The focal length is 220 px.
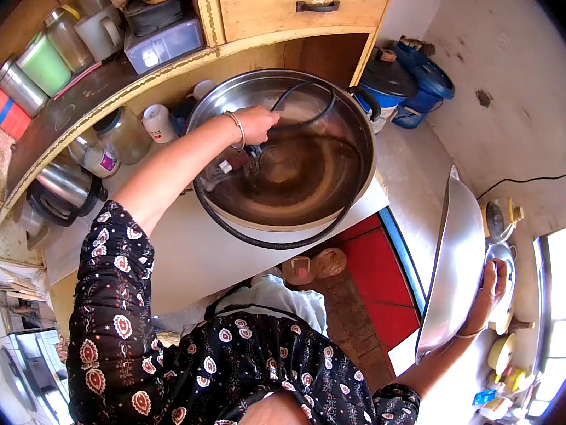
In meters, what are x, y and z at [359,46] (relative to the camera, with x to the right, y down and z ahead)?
(0.164, -0.341, 0.335)

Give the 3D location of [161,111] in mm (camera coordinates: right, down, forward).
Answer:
(-315, -265, 465)

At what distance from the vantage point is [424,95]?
0.580 m

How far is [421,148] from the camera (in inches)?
32.90

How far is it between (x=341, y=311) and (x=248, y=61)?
1.461 meters

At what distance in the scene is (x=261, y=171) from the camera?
449 mm

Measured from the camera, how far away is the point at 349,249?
1.266 meters

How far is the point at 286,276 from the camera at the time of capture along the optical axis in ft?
3.614

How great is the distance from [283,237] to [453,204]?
0.230 metres

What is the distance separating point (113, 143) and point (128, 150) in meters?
0.111

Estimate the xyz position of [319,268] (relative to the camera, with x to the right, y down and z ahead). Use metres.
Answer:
(0.195, 0.292, 1.119)

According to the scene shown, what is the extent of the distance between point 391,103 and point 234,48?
0.562 meters

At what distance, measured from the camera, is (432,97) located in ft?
1.978

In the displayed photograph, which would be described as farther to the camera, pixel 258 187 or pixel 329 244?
pixel 329 244

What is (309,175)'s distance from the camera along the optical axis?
1.482 feet

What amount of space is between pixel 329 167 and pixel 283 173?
9.6cm

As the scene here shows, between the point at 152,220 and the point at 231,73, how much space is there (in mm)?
482

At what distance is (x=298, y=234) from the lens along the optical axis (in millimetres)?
286

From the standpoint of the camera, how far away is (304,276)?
1.017 m
